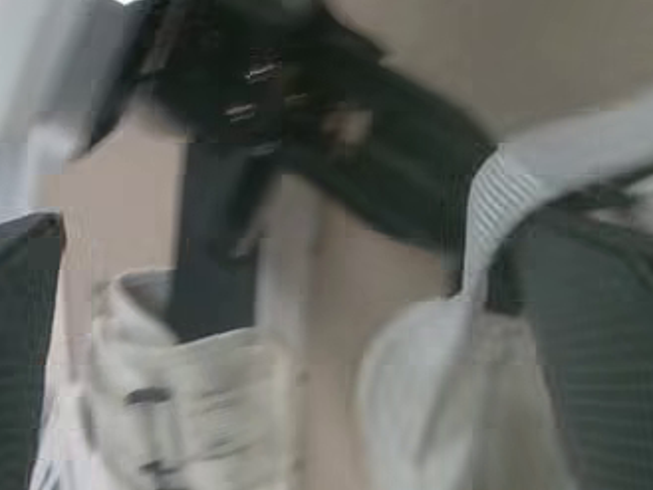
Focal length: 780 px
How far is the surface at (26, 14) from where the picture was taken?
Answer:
14.0 centimetres
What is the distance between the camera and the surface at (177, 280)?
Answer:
31.1 centimetres
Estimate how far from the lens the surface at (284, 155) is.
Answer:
20.2 centimetres
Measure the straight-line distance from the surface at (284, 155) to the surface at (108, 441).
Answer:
15.5 centimetres
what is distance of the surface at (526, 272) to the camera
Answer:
10.2 centimetres
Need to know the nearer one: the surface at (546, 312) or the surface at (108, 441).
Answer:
the surface at (546, 312)
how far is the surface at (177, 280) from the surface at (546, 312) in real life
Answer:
23.0 centimetres
